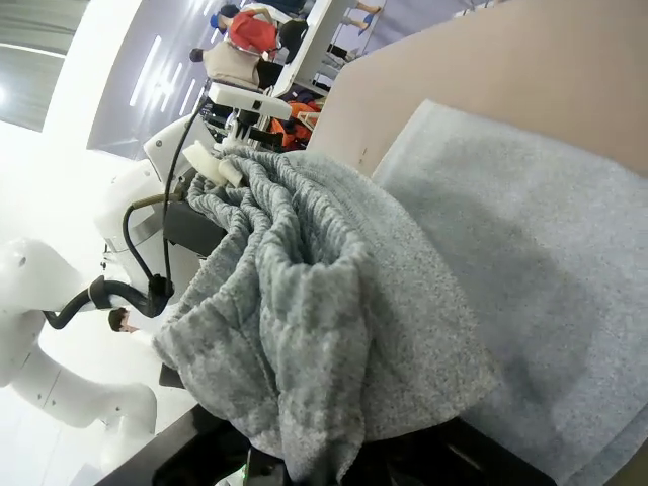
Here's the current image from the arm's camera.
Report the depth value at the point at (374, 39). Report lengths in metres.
Roughly 3.36m from the viewpoint.
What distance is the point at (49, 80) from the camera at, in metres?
2.87m or so.
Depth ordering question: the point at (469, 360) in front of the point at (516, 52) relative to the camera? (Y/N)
Y
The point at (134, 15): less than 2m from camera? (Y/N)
N
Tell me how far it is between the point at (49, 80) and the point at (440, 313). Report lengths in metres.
My estimate is 4.54m.
